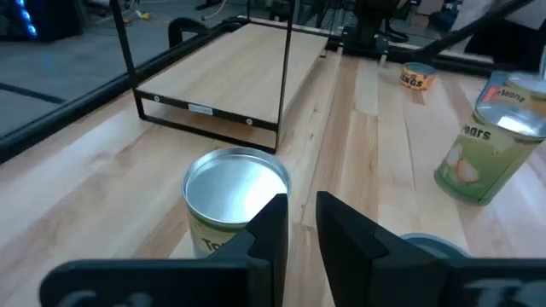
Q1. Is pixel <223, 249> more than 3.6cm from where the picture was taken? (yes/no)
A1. yes

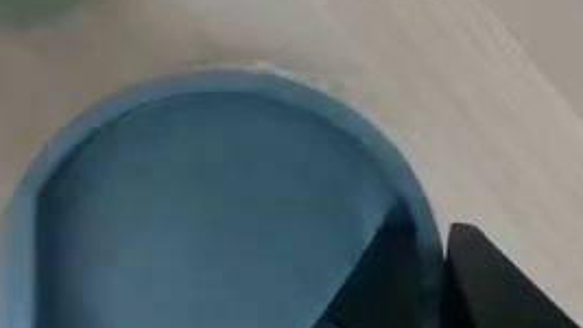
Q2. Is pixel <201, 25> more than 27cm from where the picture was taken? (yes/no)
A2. no

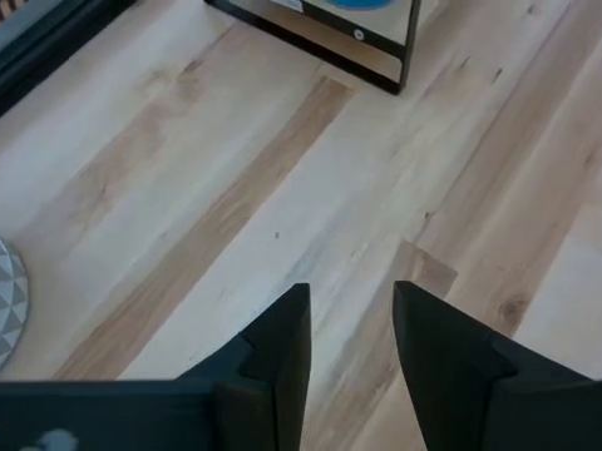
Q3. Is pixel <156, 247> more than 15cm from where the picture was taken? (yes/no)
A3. yes

